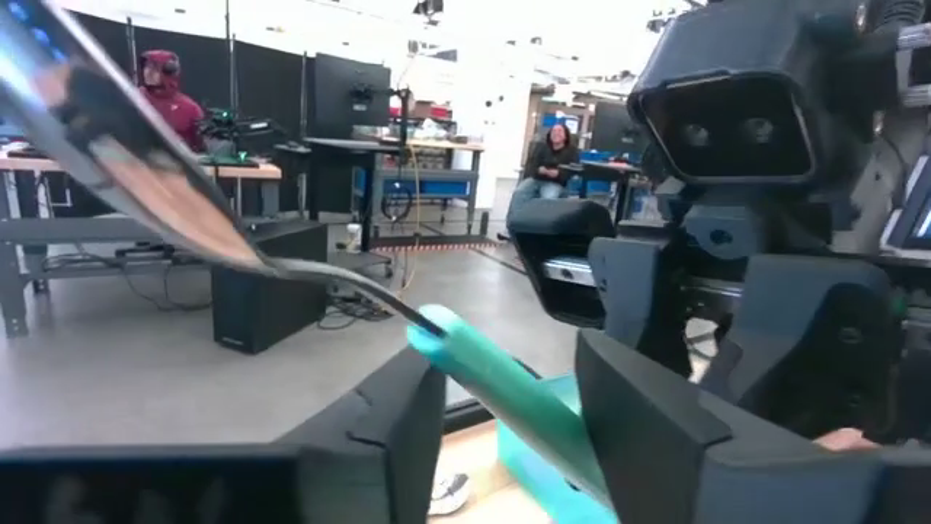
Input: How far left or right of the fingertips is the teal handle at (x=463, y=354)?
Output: 1.1cm to the left.
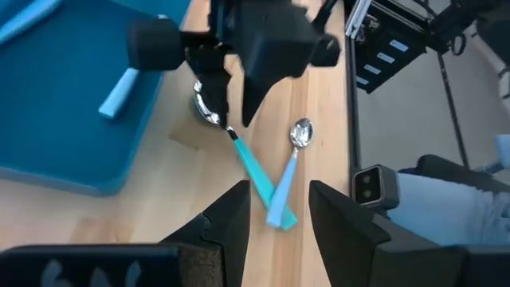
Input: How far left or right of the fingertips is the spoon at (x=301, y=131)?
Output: 4.5cm to the right.
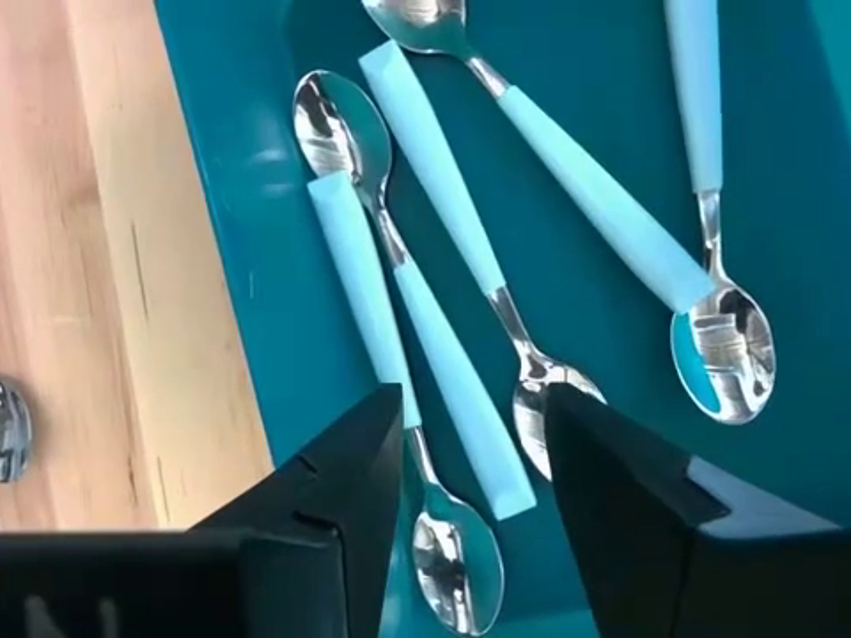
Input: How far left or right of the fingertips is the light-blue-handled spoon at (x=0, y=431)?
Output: 17.7cm to the left.
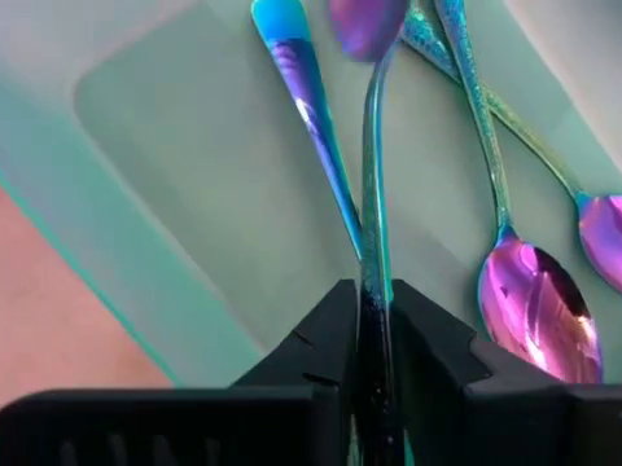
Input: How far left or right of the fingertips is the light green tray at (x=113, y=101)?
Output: 9.3cm to the left.
